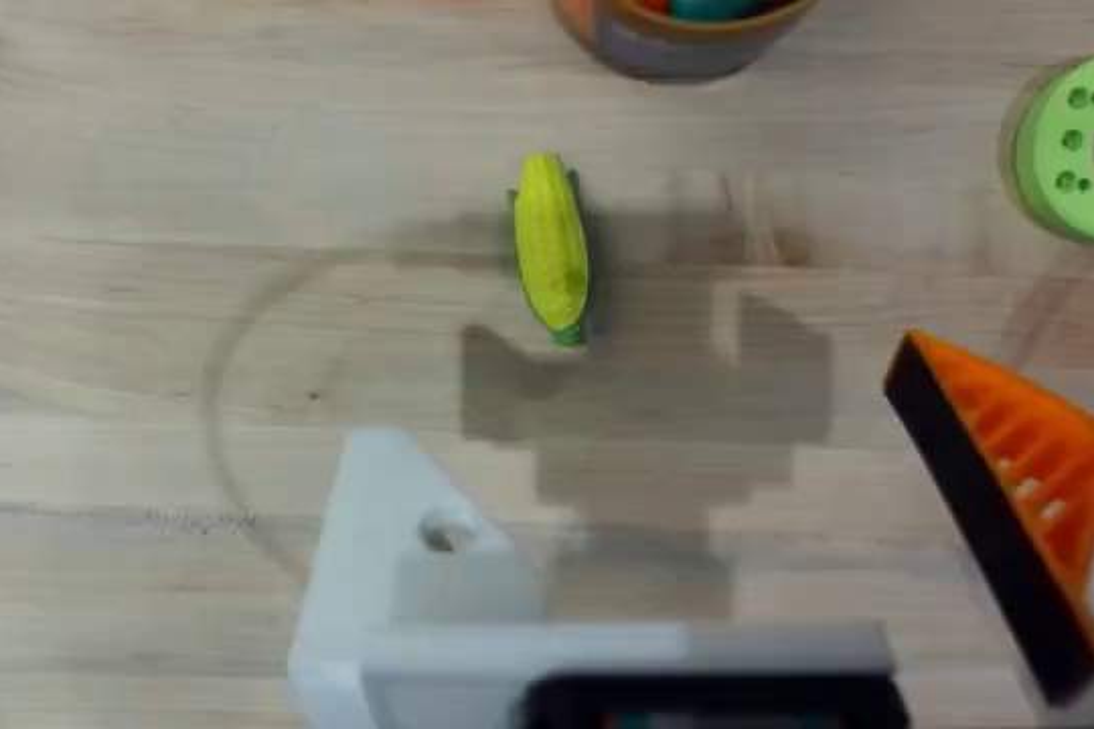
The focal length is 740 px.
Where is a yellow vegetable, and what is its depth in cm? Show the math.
Pixel: (552, 250)
Endpoints: (542, 155), (561, 344)
Apparent size = √((561 - 542)² + (344 - 155)²) = 190 px
True size ≈ 8.9 cm
Distance = focal length × true size / apparent size = 740 × 8.9 / 190 = 34.7 cm
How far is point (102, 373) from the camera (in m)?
0.381
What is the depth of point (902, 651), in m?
0.371
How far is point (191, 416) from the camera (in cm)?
37.9
